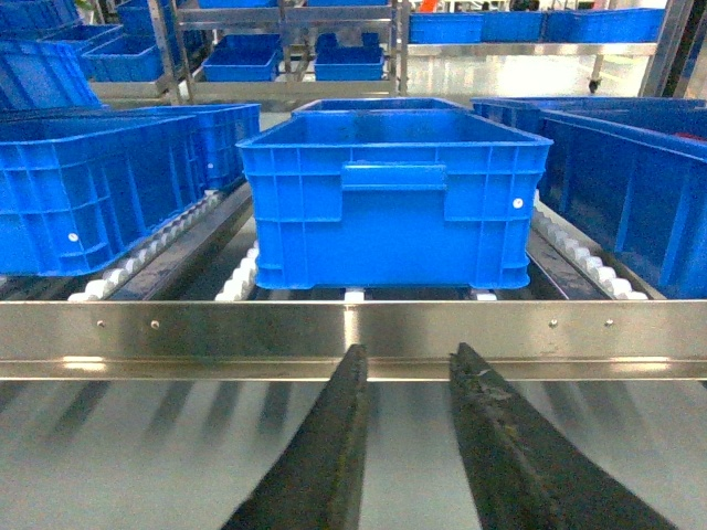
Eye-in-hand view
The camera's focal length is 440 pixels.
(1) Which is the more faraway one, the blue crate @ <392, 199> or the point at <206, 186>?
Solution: The point at <206, 186>.
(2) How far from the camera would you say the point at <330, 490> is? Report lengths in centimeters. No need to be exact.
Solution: 6 cm.
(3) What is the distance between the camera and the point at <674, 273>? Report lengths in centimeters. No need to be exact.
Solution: 49 cm.
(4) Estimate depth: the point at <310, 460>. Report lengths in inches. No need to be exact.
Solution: 3 in.
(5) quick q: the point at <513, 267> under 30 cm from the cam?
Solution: No.
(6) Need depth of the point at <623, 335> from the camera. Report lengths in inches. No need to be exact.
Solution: 18 in.
